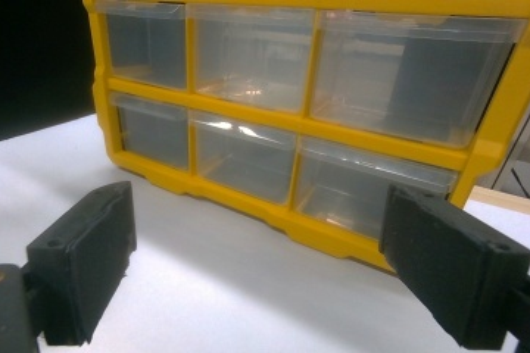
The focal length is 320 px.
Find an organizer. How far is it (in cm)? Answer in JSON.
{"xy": [283, 106], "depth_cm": 27.9}
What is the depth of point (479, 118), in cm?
20.5
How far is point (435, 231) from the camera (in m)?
0.077
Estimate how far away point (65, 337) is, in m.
0.066
